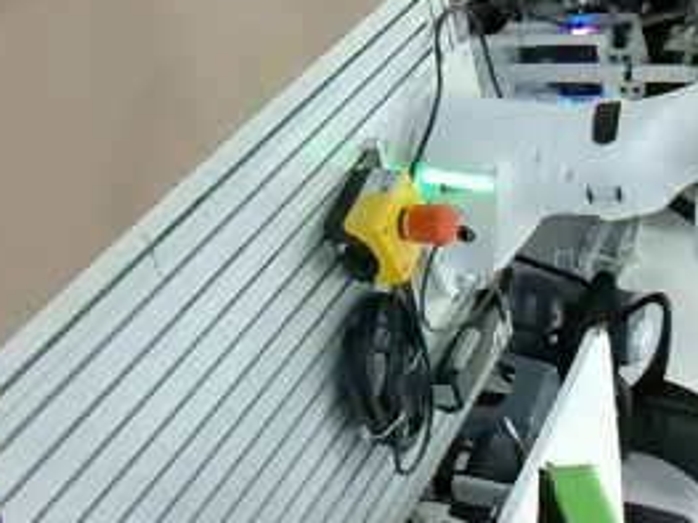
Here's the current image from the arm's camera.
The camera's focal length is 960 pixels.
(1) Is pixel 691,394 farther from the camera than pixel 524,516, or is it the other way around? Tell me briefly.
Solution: Pixel 691,394 is further.
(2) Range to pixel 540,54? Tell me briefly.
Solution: Somewhere near 293.7 cm.
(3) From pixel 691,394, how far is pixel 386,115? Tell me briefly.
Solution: Straight line: 233.5 cm.
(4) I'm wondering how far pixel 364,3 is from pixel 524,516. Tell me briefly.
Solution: Estimated: 67.0 cm.
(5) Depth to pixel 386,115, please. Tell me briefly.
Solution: Pixel 386,115 sits about 93.3 cm away.
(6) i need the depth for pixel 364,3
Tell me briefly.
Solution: Around 61.5 cm.
